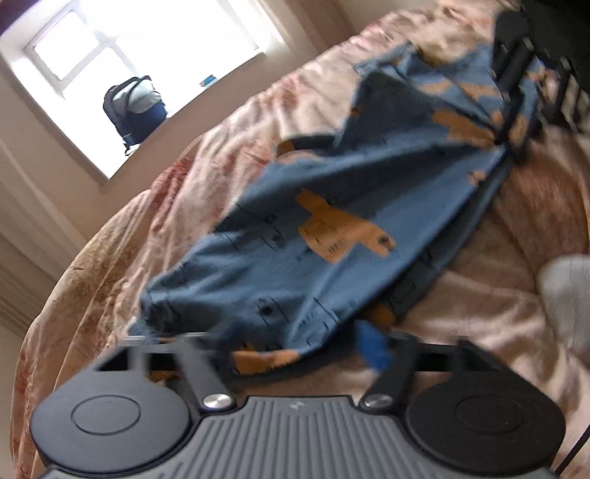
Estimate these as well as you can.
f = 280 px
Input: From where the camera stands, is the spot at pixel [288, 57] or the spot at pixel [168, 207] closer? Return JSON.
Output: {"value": "spot at pixel [168, 207]"}
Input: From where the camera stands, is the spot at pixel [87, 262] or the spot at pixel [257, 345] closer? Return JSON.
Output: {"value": "spot at pixel [257, 345]"}
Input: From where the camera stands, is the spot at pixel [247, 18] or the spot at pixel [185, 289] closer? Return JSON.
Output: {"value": "spot at pixel [185, 289]"}
